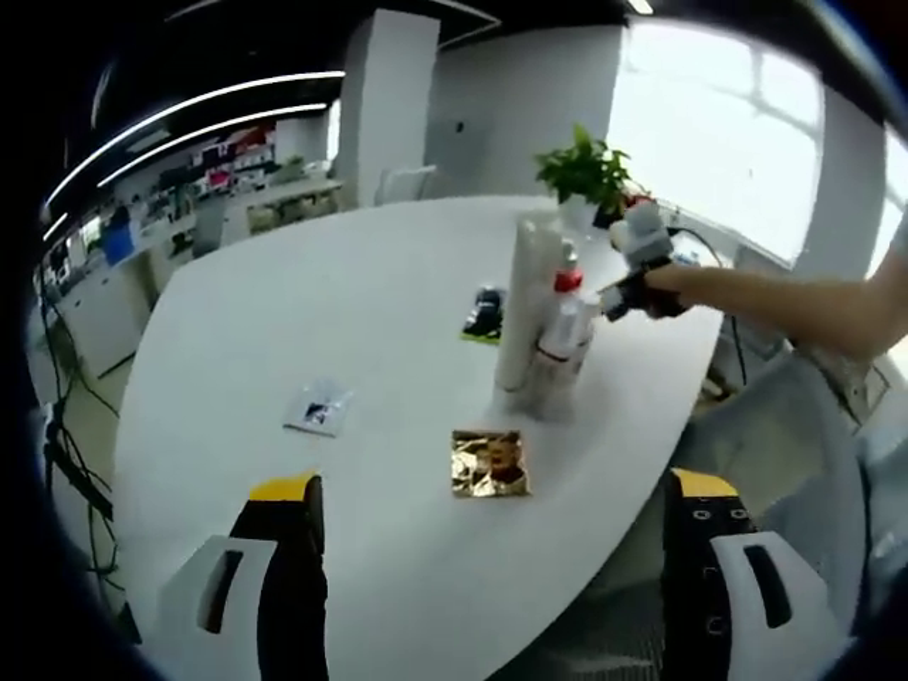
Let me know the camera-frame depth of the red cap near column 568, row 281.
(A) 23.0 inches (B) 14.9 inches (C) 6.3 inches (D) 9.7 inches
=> D
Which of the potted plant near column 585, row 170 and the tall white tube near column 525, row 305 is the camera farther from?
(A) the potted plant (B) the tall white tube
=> A
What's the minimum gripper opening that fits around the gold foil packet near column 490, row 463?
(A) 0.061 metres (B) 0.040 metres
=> A
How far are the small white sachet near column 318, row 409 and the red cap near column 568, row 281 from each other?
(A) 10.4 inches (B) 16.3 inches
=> A
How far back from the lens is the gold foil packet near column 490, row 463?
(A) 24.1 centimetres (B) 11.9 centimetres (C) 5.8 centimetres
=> A
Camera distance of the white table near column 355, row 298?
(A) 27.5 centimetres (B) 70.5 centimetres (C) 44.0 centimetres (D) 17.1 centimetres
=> C
